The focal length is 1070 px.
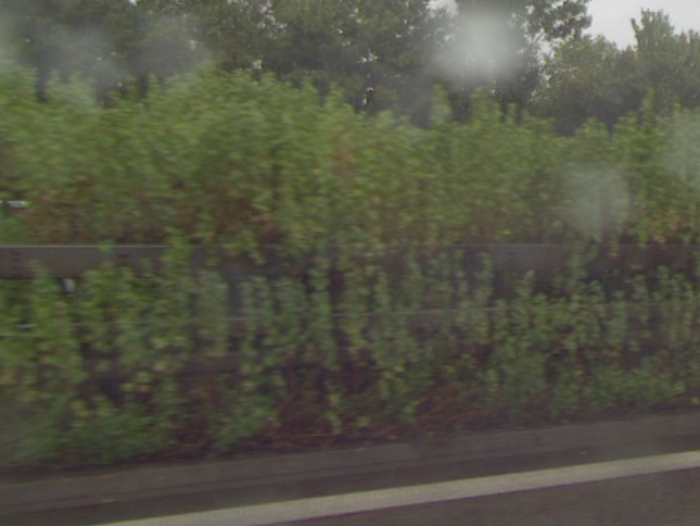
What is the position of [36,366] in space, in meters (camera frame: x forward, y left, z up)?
(5.88, 1.62, -0.51)

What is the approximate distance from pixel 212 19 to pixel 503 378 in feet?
82.0

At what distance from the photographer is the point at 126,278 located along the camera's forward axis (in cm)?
614

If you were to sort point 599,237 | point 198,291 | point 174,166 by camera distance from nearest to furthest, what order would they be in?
point 198,291, point 174,166, point 599,237

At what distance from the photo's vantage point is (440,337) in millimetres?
6828

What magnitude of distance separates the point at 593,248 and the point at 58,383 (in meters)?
3.74

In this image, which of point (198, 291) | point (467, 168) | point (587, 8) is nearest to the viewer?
point (198, 291)

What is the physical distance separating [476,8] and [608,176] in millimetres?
24136

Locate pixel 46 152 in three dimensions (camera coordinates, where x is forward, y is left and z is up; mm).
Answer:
(6544, 1761, 628)

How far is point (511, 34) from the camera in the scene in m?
32.1

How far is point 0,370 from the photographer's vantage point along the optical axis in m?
5.65

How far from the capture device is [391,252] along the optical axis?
6.95 metres

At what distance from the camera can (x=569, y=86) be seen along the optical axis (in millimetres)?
36252

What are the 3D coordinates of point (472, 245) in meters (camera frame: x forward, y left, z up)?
(7.16, -0.84, 0.12)

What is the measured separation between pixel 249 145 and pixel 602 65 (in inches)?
1245

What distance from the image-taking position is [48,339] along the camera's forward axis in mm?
5918

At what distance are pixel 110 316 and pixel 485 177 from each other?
2.66 metres

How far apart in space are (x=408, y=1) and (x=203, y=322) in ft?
84.7

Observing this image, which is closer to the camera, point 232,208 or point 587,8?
point 232,208

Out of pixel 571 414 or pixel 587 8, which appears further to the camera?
pixel 587 8

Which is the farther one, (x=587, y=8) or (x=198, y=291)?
(x=587, y=8)

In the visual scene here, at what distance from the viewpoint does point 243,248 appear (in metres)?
6.46

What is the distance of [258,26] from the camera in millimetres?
33023
